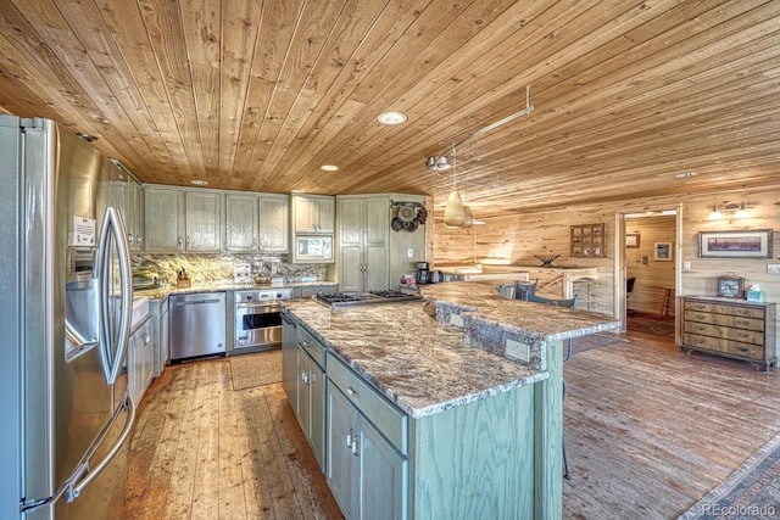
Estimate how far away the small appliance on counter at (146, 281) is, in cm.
421.5
